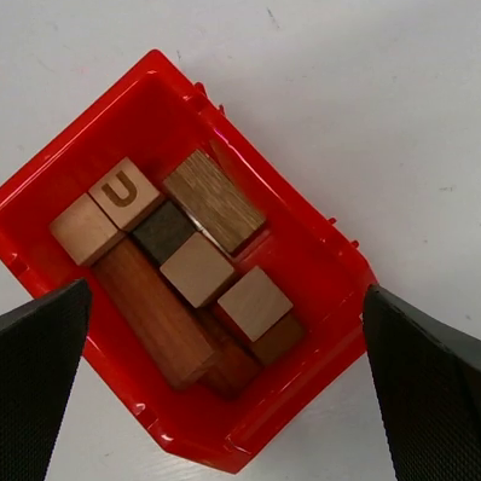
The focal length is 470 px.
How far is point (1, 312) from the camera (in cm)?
29.1
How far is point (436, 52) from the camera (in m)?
0.291
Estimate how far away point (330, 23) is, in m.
0.296
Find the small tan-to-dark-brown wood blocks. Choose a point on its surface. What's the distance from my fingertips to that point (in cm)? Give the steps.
Where the fingertips would meet: pixel (223, 290), depth ~ 14.9 cm
Small tan-to-dark-brown wood blocks: pixel (190, 268), depth ~ 25.6 cm
Forward = object depth - fingertip depth = 25.6 - 14.9 = 10.7 cm
Right of the fingertips ~ -2.2 cm
Down from the fingertips ~ 0.1 cm
Total distance = sqrt(forward**2 + right**2 + down**2) = sqrt(10.7**2 + (-2.2)**2 + 0.1**2) = 10.9 cm
